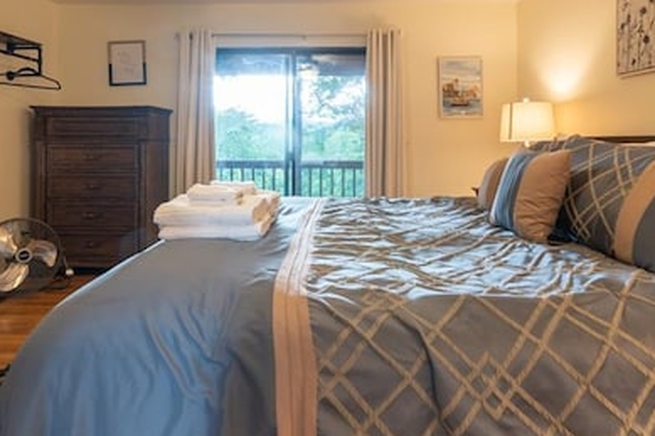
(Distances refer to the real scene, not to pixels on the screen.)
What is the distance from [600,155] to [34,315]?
9.78 ft

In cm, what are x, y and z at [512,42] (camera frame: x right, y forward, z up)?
(158, 409, 151)

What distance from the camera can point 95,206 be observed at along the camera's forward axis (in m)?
3.53

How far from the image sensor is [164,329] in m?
0.91

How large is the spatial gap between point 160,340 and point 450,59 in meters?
3.83

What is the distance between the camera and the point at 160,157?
3.85m

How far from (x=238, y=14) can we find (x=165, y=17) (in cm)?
64

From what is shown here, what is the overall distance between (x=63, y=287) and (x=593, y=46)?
3842 mm

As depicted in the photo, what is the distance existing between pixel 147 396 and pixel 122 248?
9.65 feet

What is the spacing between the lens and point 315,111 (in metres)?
4.20

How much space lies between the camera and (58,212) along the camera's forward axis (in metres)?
3.51

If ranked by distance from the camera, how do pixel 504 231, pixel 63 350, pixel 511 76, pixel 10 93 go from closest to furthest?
pixel 63 350 < pixel 504 231 < pixel 10 93 < pixel 511 76

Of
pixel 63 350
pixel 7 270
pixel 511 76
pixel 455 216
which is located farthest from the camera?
pixel 511 76

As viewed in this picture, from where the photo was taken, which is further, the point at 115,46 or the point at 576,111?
the point at 115,46

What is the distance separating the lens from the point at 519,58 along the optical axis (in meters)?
4.04

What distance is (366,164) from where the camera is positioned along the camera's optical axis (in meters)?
4.09

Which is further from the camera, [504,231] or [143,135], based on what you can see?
[143,135]

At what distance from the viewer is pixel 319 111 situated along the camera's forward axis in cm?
421

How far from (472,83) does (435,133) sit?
20.9 inches

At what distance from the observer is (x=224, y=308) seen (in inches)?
38.0

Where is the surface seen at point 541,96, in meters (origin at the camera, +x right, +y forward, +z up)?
(1.61, 3.67, 0.93)

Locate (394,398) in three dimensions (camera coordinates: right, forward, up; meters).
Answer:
(0.12, 0.93, -0.33)

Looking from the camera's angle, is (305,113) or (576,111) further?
(305,113)
